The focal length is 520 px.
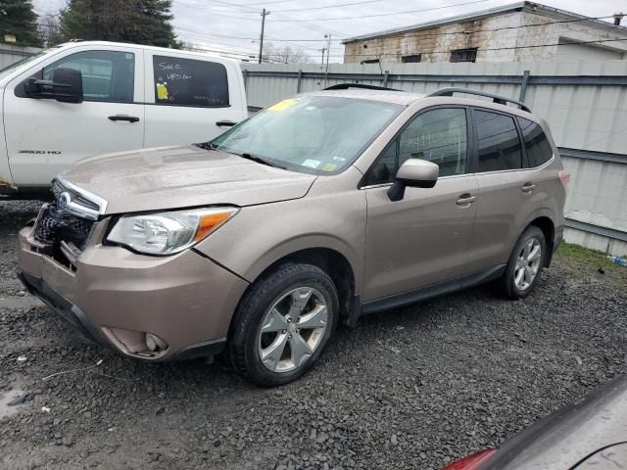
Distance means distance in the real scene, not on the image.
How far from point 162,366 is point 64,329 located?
831mm

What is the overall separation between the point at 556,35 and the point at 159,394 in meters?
22.7

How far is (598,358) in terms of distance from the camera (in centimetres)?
394

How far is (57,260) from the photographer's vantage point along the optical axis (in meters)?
2.83

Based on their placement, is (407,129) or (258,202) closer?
(258,202)

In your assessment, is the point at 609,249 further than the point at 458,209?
Yes

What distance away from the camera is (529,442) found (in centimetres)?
155

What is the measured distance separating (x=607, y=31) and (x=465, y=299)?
23.2 m

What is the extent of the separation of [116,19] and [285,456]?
38.6m

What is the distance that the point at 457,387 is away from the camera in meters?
3.28

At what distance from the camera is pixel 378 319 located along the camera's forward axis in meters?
4.16

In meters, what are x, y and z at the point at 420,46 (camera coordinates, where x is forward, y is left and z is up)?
(24.33, -5.03, 8.84)

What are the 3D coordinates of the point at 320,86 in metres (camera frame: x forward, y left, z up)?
(11.57, -0.16, 3.31)

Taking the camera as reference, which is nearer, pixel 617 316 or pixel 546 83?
pixel 617 316

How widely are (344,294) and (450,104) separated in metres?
1.70

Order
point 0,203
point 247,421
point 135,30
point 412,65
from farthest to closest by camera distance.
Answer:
point 135,30, point 412,65, point 0,203, point 247,421

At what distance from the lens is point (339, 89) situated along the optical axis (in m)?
4.32

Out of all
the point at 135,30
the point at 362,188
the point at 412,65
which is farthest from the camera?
the point at 135,30

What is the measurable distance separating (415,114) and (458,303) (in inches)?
76.5

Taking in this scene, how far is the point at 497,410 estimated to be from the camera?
10.1 ft

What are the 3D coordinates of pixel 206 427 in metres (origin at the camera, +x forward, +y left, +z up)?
(2.66, 0.55, -0.99)

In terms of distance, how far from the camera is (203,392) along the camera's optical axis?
9.69 feet

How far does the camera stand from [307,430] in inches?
107
